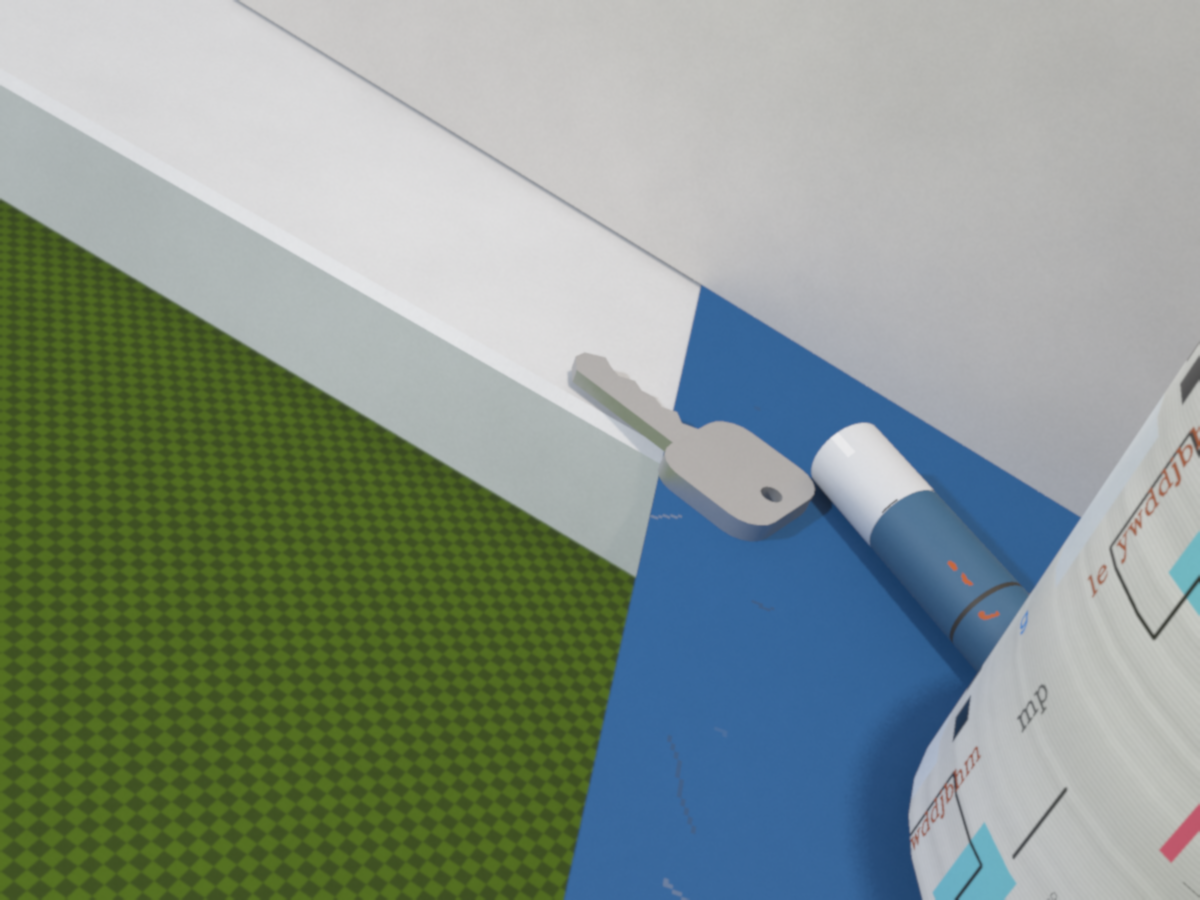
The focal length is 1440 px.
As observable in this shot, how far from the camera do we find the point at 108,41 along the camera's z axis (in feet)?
1.02

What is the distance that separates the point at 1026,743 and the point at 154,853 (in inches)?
34.29

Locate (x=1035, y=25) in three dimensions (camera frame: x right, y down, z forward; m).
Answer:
(0.075, -0.073, 0.248)

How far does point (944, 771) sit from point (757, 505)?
0.219 ft

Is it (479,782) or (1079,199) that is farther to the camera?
(479,782)

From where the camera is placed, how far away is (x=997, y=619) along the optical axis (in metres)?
0.22

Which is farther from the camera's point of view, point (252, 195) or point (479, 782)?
point (479, 782)

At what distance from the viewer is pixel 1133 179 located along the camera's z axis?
0.817ft

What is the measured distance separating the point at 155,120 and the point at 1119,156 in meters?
0.18

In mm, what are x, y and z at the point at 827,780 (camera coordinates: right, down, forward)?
(32, 46, 203)

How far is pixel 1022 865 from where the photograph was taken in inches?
6.51

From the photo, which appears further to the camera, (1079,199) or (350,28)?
(350,28)

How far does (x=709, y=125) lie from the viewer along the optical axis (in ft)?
0.95

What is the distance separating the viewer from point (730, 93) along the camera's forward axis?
284mm

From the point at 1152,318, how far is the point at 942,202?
0.141 feet

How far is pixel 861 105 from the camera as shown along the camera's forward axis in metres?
0.27

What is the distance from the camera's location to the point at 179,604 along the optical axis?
1.11 meters
